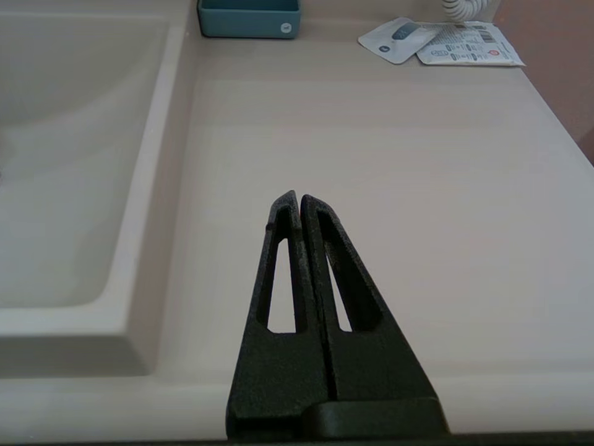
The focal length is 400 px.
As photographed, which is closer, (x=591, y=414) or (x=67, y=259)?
(x=591, y=414)

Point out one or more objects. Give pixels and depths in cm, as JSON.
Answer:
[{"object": "counter", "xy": [401, 185], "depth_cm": 34.4}]

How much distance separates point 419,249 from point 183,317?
0.180 meters

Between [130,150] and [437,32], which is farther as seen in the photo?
[437,32]

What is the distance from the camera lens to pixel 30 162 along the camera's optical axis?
1.286 feet

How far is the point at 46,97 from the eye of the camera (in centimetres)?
41.0

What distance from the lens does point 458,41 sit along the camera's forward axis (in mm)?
477

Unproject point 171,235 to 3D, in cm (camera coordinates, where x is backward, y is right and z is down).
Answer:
(-29.1, -9.5, 1.0)

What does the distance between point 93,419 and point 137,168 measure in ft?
0.523

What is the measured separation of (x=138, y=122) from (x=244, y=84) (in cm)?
11.7

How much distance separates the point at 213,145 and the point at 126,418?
0.231m

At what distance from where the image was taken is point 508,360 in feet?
0.842

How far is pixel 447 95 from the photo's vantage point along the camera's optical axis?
425 mm

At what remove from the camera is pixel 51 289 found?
0.968 ft

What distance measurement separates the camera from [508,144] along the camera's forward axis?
15.19 inches

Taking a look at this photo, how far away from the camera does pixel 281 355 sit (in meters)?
0.075

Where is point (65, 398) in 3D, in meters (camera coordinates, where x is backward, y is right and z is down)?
(-0.222, -0.137, 0.104)

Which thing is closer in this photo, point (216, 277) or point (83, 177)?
point (216, 277)
